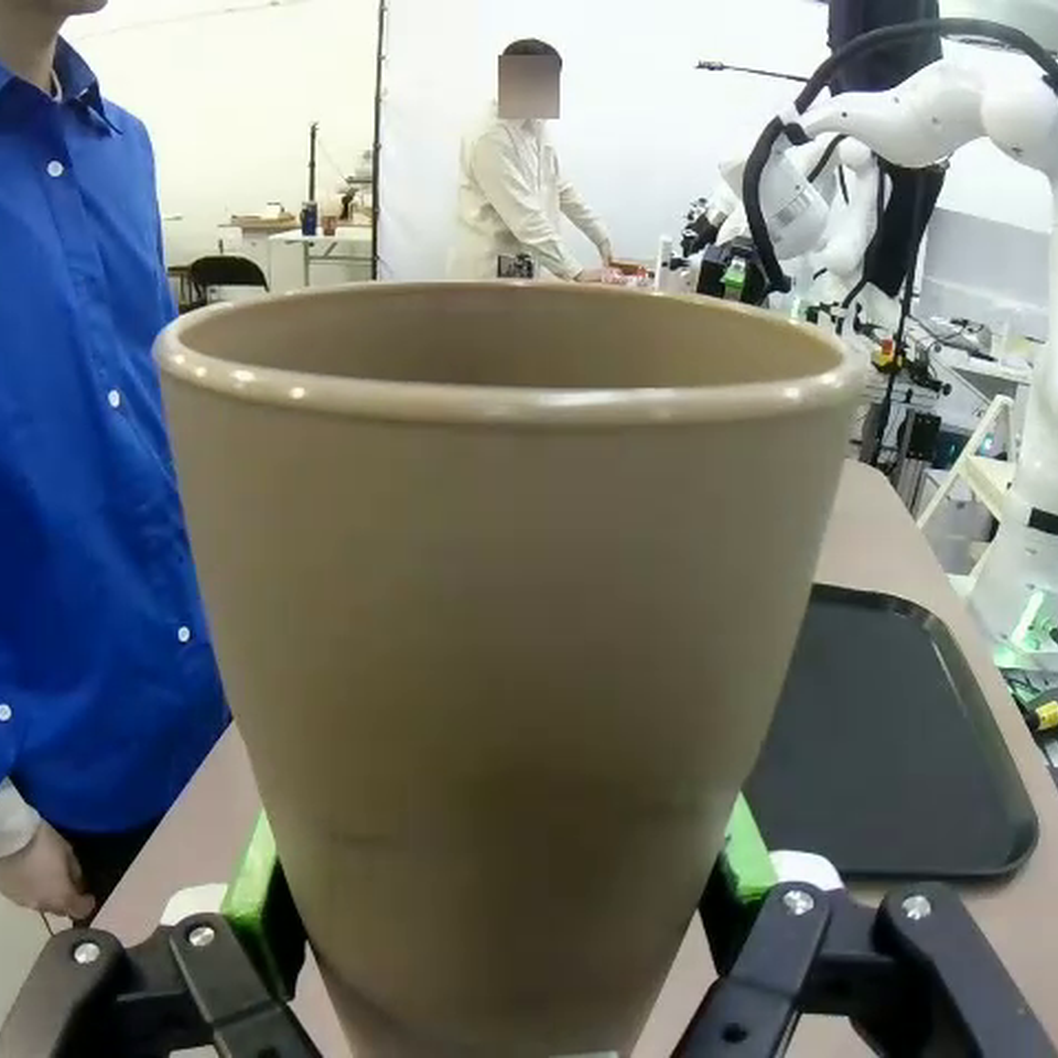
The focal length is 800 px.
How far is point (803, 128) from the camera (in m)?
0.88
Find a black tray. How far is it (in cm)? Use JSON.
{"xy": [900, 739], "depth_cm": 52.7}
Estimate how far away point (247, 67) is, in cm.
381.7
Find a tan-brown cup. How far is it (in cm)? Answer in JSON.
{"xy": [510, 662], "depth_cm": 6.6}
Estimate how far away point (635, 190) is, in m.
3.04
